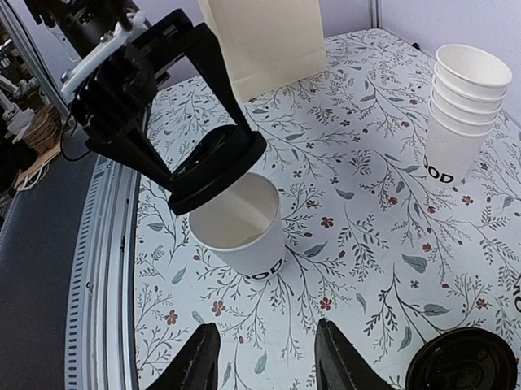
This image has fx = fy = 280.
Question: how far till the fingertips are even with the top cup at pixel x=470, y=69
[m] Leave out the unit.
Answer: 0.21

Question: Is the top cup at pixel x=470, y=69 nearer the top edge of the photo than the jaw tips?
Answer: Yes

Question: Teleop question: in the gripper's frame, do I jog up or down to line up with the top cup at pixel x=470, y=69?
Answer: up

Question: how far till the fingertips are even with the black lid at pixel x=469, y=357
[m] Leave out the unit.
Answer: 0.02

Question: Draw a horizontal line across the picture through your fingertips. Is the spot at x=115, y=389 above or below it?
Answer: Below

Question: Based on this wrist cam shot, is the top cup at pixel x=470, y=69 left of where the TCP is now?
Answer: No

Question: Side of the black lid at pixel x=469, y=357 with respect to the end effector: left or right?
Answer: right

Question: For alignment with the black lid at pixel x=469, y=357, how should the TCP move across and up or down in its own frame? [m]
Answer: right by 0.17 / down by 0.10

